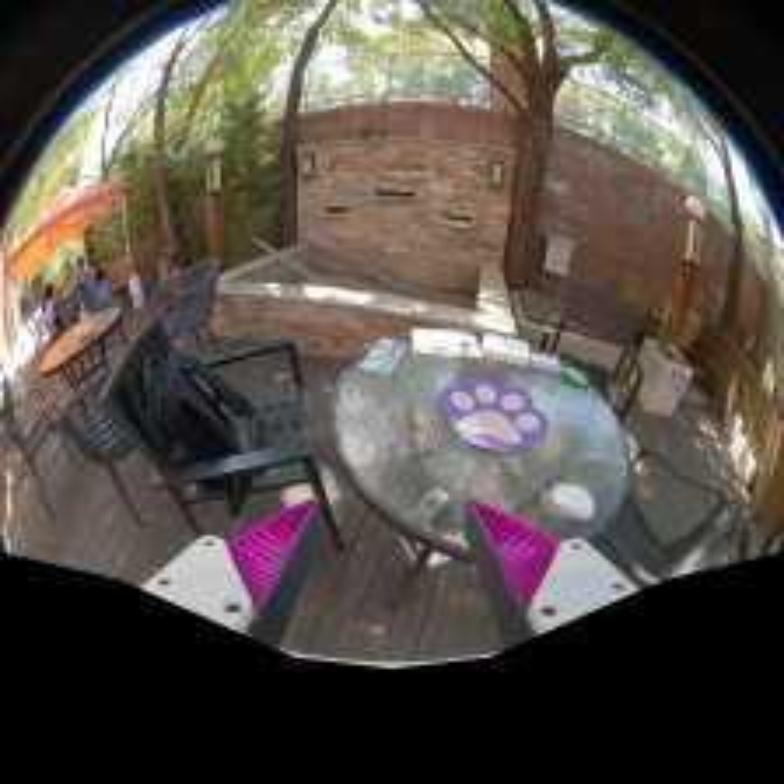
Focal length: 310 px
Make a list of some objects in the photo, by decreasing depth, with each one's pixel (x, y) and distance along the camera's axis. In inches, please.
1. white box: [558, 250]; 112.8 in
2. wooden lamp post: [215, 218]; 103.2 in
3. black chair: [593, 309]; 58.3 in
4. black chair: [187, 299]; 58.2 in
5. white paper: [425, 341]; 37.8 in
6. white paper: [383, 358]; 34.0 in
7. green marker: [572, 376]; 33.0 in
8. purple paw print mat: [488, 414]; 27.4 in
9. black chair: [274, 449]; 27.1 in
10. black backpack: [183, 407]; 24.9 in
11. white computer mouse: [568, 498]; 18.8 in

